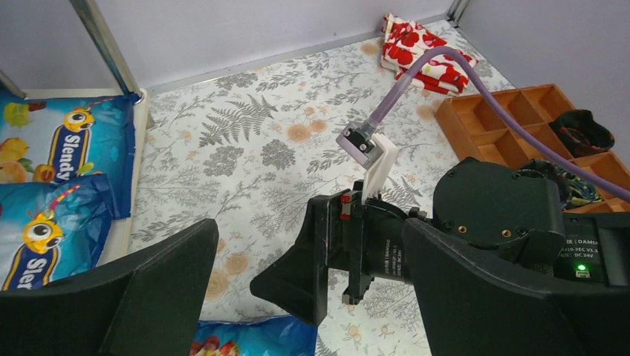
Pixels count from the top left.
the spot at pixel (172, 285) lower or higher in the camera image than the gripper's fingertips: lower
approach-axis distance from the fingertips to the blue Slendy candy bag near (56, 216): 4.2 inches
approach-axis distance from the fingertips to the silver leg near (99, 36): 12.1 inches
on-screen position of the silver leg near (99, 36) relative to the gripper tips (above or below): above
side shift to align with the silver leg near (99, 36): left: 10.5 inches
